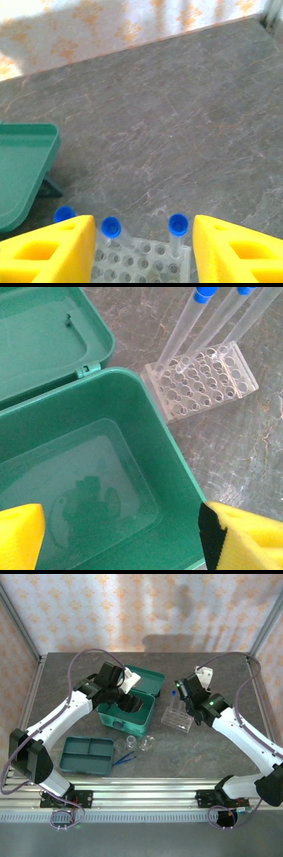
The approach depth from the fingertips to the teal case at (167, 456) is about 3.7 inches.
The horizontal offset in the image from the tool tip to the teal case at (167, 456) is 1.5 inches right.
